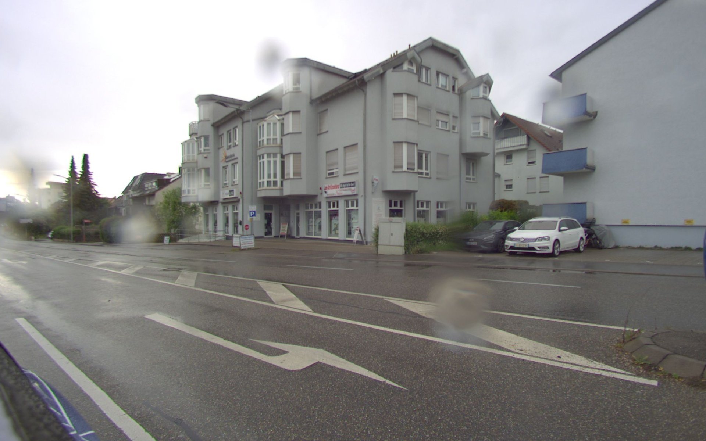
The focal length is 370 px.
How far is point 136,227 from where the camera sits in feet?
140

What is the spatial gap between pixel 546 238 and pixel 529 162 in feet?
89.7

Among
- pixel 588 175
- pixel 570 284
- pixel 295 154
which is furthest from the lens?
pixel 295 154

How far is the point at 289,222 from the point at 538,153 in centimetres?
2547

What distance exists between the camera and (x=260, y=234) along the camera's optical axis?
92.6 ft

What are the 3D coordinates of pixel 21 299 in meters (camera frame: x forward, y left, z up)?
(8.02, 7.12, -1.70)

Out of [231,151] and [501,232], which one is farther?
[231,151]

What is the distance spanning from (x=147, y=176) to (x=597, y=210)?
7408cm

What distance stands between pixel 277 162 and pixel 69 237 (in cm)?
4157

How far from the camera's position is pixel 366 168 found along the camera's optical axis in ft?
69.6

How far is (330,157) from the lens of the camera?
24288mm

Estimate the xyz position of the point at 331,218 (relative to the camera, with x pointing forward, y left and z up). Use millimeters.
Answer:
(25107, 1122, 34)

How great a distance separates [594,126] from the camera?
18.8 m

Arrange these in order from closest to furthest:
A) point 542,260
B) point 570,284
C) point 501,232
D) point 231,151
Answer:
point 570,284 < point 542,260 < point 501,232 < point 231,151

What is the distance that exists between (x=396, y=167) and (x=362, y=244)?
4780 mm

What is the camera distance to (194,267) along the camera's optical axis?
13964 millimetres

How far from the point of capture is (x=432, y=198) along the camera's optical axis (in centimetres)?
2473

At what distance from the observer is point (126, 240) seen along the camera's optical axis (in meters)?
36.7

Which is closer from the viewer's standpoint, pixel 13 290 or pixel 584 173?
pixel 13 290

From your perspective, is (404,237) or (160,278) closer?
(160,278)

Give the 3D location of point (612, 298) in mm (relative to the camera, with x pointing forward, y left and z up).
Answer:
(18053, -13017, -3790)

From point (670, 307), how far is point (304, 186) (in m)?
20.2

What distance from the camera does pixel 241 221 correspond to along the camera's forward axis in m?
28.1
